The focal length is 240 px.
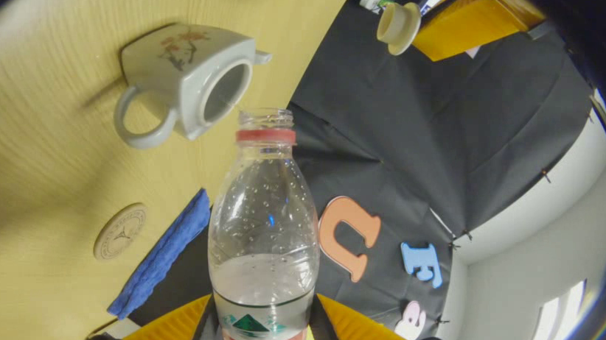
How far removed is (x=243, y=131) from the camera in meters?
0.112

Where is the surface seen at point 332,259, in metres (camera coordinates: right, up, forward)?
(0.118, -0.374, 0.822)

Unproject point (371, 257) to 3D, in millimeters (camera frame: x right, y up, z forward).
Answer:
(315, -421, 944)

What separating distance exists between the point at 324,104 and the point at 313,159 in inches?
13.41

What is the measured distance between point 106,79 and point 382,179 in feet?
4.233

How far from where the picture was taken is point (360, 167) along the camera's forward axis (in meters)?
1.185

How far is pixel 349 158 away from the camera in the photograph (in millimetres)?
1195

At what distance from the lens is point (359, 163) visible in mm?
1207

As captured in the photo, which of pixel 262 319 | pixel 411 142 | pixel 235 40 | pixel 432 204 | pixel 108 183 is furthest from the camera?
pixel 432 204

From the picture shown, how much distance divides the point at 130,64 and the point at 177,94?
0.052m

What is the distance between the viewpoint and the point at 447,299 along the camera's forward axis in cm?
114.8

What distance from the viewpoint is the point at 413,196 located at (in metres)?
1.389

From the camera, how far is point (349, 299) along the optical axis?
0.768 metres

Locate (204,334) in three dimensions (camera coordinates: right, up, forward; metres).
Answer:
(-0.045, -0.090, 0.080)

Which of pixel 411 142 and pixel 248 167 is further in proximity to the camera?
pixel 411 142

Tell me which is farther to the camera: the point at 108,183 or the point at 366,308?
the point at 366,308

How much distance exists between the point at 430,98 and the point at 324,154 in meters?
0.621

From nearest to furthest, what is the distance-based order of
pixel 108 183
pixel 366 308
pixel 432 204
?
1. pixel 108 183
2. pixel 366 308
3. pixel 432 204

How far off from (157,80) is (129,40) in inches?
2.10

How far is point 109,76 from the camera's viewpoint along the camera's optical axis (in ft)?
0.360

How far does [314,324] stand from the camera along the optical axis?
113 millimetres

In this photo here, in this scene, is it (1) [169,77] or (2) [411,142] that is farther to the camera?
(2) [411,142]

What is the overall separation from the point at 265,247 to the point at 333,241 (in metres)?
0.820
